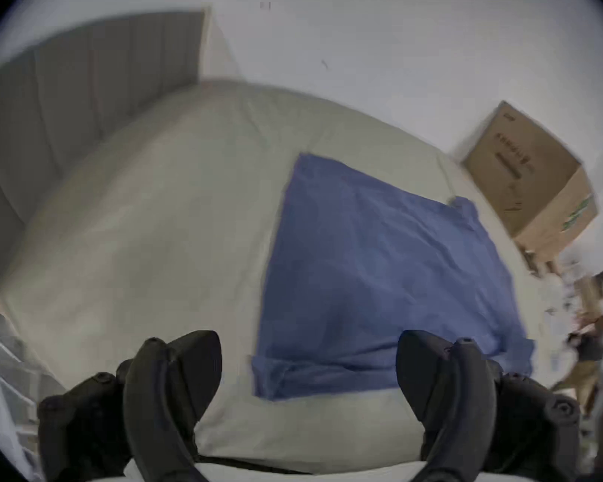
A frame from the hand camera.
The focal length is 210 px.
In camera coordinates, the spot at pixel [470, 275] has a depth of 38.6 cm.
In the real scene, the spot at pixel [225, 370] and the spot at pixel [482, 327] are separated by 46.3 cm, point to point.
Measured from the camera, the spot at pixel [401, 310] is 29.9 cm away.
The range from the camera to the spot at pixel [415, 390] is 7.0 cm.
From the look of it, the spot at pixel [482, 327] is 30.1 cm from the camera.
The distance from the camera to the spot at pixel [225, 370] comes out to 20.8 cm.
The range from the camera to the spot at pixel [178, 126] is 49.3 cm.
